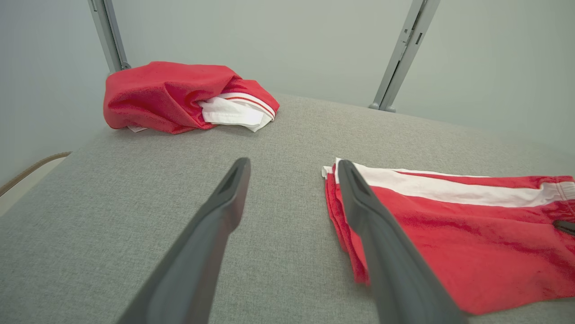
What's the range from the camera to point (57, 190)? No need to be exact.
~10 in

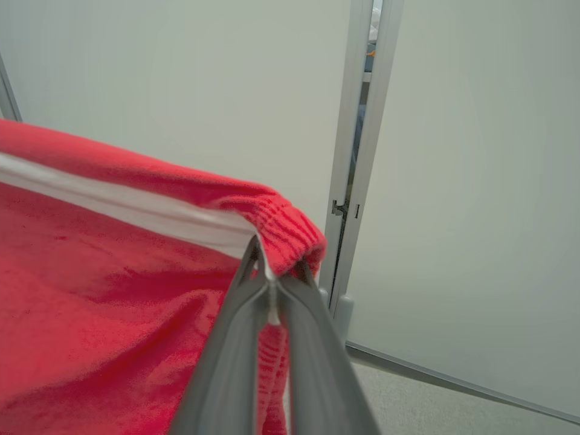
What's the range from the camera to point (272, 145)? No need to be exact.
~21 in

